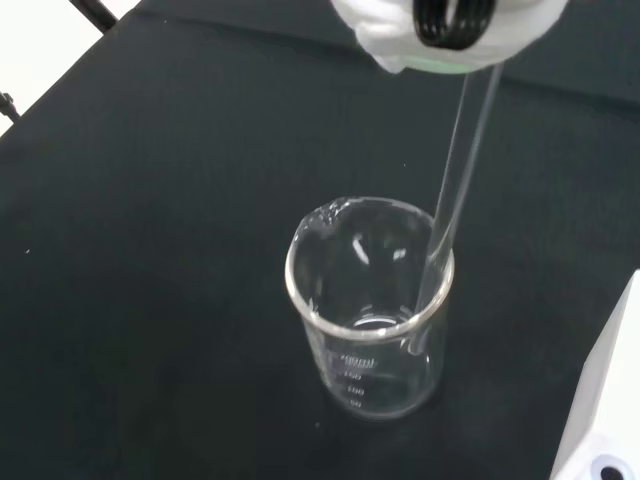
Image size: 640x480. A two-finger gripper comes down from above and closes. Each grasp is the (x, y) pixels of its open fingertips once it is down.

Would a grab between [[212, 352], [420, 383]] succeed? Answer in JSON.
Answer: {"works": false, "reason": "slips"}

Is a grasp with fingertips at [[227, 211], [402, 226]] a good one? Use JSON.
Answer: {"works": false, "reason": "finger_hits_object"}

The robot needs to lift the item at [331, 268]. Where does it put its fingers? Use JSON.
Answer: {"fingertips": [[272, 306], [477, 285]]}

